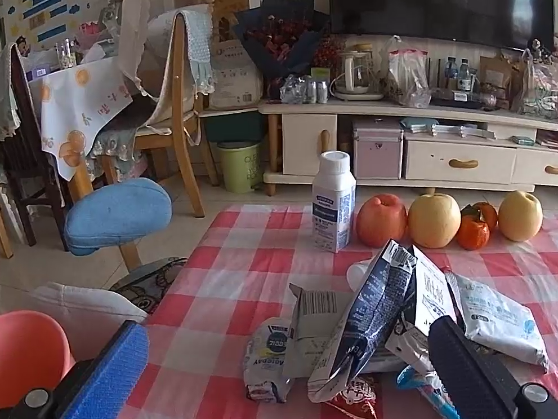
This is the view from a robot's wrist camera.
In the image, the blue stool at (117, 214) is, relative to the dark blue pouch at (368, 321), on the left.
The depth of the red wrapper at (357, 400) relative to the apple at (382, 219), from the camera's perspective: closer.
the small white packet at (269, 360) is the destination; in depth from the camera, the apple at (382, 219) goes closer
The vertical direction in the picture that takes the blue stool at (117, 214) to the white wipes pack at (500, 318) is down.
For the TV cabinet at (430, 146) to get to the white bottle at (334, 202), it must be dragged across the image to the left.
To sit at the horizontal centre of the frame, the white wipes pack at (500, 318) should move left.
